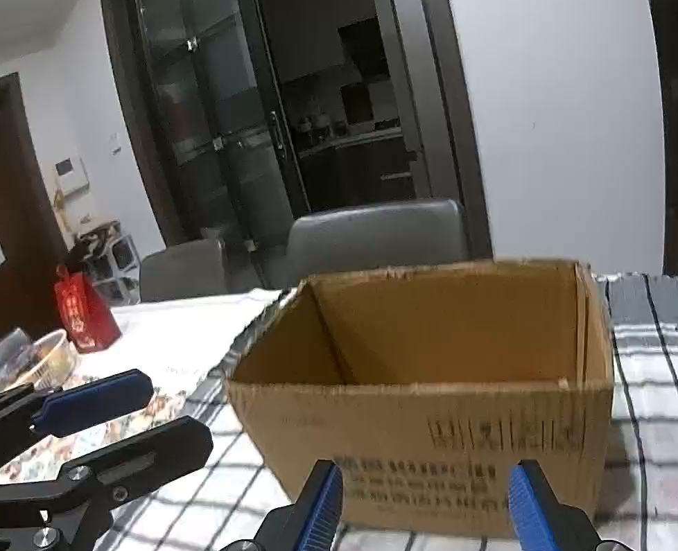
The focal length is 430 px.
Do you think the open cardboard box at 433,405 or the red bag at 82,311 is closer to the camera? In the depth comparison of the open cardboard box at 433,405 and the red bag at 82,311, the closer one is the open cardboard box.
